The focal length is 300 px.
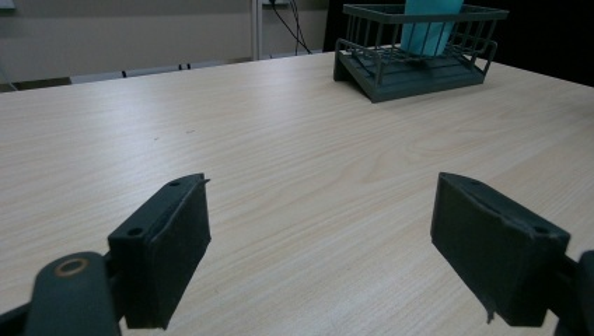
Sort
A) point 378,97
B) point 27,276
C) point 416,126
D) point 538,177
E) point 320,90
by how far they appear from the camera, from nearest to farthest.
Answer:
1. point 27,276
2. point 538,177
3. point 416,126
4. point 378,97
5. point 320,90

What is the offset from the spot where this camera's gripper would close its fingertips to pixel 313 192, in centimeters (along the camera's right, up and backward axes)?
(0.3, -1.3, -12.6)

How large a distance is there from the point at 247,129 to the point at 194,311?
20.4 cm

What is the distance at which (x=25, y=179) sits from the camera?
0.230 metres

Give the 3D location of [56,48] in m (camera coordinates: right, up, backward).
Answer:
(-1.076, 0.537, -1.354)

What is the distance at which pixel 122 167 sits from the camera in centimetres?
25.2

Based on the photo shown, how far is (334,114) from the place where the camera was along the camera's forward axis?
368mm

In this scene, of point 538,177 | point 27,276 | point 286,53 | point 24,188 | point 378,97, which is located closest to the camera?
point 27,276

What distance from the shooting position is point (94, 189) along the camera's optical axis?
0.225 meters

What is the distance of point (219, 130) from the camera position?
1.036 ft

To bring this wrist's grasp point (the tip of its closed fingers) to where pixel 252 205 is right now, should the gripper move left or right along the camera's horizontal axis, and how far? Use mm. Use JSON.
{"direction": "left", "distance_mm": 42}

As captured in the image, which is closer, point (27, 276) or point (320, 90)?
point (27, 276)

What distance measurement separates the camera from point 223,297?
159 millimetres

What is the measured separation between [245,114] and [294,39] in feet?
5.604

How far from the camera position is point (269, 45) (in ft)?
5.994

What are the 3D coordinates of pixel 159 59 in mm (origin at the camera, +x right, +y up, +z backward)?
(-716, 566, -1581)

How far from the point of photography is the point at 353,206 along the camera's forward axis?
0.746ft

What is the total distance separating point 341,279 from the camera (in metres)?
0.173

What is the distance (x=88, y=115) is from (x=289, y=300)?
1.000 feet

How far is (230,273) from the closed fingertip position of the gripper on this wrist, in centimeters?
9.3

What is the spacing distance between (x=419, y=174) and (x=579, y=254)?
11.7cm

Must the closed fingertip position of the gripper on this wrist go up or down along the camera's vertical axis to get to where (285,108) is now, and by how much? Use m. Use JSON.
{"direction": "up", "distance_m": 0.079}

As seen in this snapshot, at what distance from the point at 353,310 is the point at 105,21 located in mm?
1714

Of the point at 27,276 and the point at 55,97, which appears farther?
the point at 55,97

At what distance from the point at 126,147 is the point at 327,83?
11.84 inches

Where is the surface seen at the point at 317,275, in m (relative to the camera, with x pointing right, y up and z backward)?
(0.013, -0.062, -0.175)
